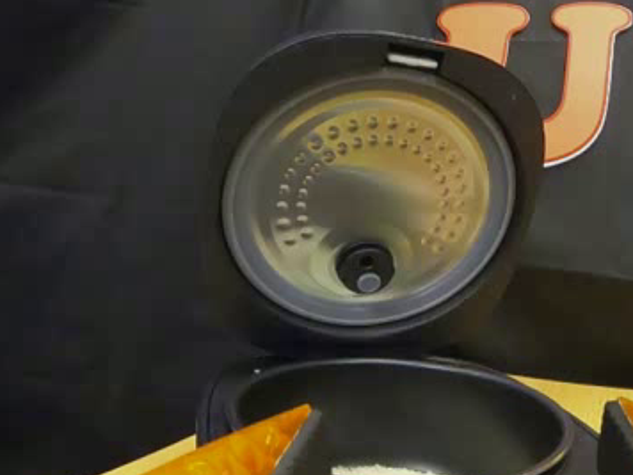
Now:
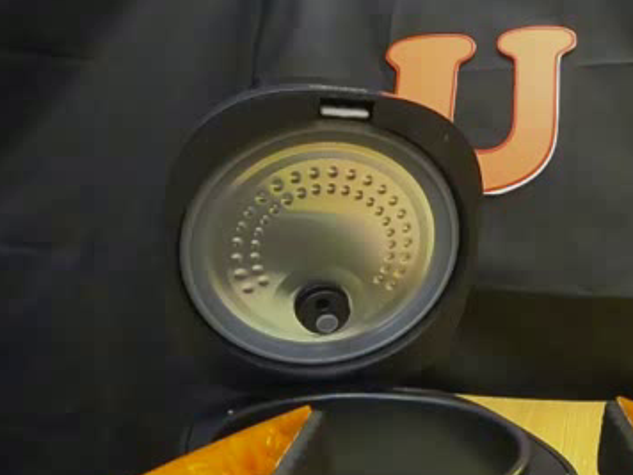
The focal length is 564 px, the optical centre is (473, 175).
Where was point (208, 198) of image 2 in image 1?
[258, 142]
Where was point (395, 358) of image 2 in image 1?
[435, 325]
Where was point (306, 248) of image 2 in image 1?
[355, 201]
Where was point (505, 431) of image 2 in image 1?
[548, 411]
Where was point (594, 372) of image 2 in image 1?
[624, 359]
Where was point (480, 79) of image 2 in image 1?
[533, 50]
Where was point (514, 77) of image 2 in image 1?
[567, 51]
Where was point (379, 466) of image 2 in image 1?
[411, 441]
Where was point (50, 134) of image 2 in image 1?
[86, 79]
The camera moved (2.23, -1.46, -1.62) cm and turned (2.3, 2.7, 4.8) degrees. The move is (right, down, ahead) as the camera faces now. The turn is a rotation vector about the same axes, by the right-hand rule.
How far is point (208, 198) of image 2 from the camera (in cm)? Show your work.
In image 1: (258, 142)
Lens distortion: too large to triangulate
Depth by eye ~ 31.3 cm
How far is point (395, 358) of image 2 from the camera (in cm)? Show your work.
In image 1: (435, 325)
Lens distortion: too large to triangulate
Depth by eye ~ 39.8 cm
